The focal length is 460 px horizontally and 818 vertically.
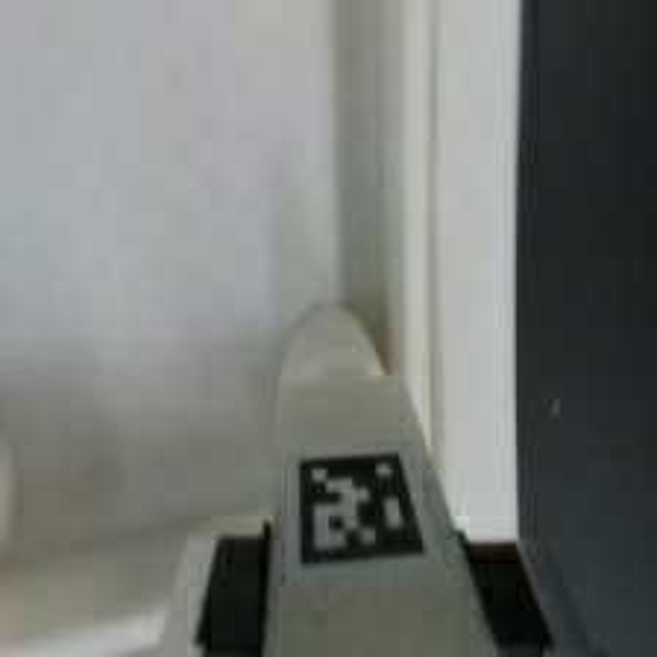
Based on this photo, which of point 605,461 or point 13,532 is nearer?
point 13,532

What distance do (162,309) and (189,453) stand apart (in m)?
0.028

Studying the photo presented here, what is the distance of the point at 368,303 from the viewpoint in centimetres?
14.9

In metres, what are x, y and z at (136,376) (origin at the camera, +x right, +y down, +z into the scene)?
(-0.061, 0.009, 0.145)

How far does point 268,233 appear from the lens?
0.466 feet

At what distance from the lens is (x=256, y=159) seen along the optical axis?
138 mm

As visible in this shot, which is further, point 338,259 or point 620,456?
point 620,456

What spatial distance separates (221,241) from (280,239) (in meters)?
0.018

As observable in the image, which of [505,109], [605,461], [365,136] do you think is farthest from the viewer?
[605,461]

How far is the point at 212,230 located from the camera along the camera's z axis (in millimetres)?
140

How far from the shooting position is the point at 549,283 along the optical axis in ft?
0.508

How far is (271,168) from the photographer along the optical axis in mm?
139

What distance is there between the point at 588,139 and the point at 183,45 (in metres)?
0.125

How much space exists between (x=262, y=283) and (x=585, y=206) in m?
0.106

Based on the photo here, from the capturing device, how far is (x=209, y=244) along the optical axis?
0.462 feet

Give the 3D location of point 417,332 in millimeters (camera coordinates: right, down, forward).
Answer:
(23, 1, 123)

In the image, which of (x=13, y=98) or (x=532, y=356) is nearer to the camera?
(x=13, y=98)

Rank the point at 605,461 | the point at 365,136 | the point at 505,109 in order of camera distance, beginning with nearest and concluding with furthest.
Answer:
the point at 505,109 < the point at 365,136 < the point at 605,461

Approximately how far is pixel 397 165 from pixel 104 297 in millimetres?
90

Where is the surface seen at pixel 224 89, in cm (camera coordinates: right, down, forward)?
(-3.1, -3.8, 13.4)

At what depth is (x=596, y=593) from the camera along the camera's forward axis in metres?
0.176

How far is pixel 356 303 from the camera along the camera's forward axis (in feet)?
0.487

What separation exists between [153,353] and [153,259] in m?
0.017
